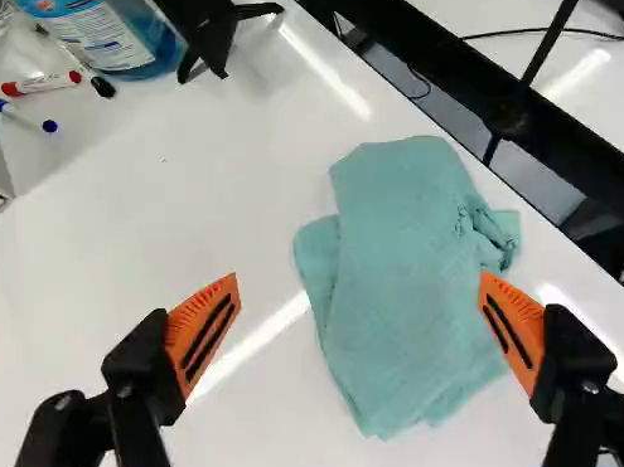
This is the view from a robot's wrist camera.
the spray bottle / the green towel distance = 39.3 cm
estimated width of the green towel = 17.8 cm
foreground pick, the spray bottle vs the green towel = The green towel
